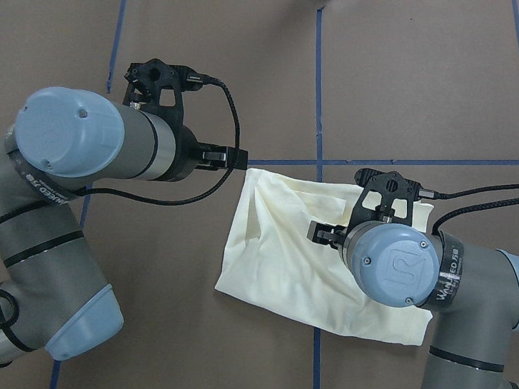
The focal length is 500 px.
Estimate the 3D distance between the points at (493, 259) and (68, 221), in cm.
42.0
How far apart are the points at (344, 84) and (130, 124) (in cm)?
56.4
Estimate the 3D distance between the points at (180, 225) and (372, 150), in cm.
36.3
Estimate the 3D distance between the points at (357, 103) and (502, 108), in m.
0.28
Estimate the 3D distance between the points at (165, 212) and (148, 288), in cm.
13.3
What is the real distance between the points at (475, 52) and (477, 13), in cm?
10.2
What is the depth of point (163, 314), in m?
0.80
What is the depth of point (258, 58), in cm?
98.0
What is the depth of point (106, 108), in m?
0.45
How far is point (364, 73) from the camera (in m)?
0.97
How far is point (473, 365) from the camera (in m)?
0.47
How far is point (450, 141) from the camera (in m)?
0.92
